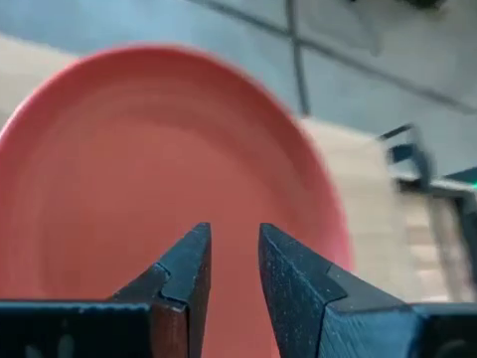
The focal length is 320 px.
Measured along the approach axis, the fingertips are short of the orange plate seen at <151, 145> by 8.8 cm.
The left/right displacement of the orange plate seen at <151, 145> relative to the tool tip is 4.4 cm left.
